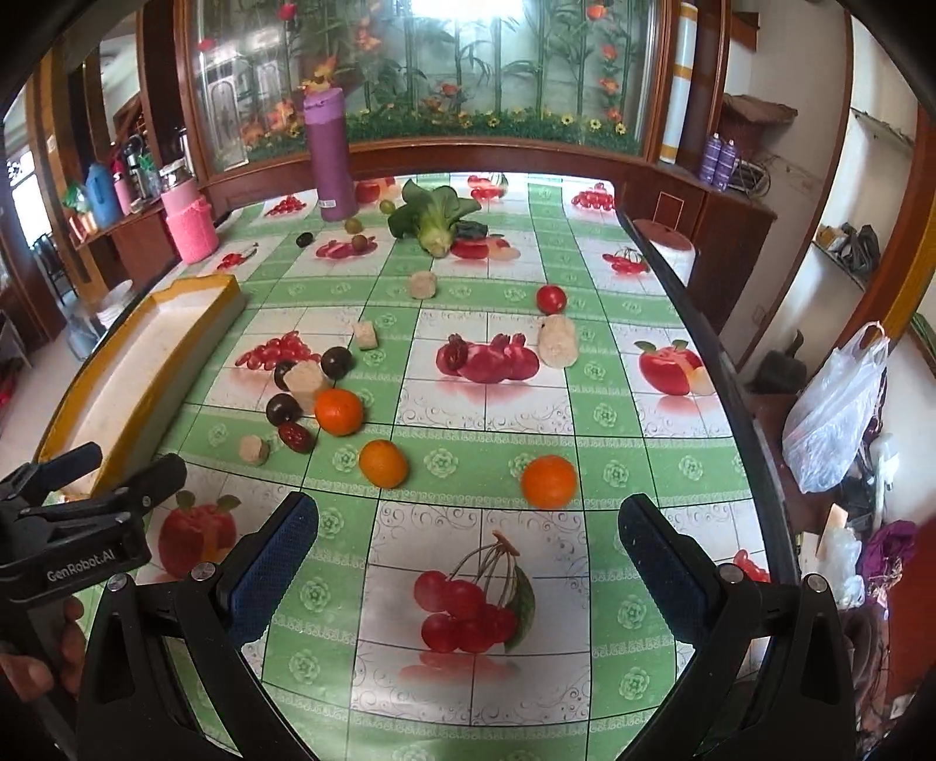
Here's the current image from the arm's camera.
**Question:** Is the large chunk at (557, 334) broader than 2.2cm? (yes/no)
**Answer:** Yes.

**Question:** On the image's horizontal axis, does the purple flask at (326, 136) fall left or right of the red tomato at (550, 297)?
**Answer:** Left.

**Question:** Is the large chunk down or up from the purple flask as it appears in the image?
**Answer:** Down.

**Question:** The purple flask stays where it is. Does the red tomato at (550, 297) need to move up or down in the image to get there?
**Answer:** Up.

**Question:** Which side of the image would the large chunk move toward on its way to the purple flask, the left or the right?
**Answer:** Left.

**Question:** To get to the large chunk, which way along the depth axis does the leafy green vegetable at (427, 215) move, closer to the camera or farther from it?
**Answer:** Closer.

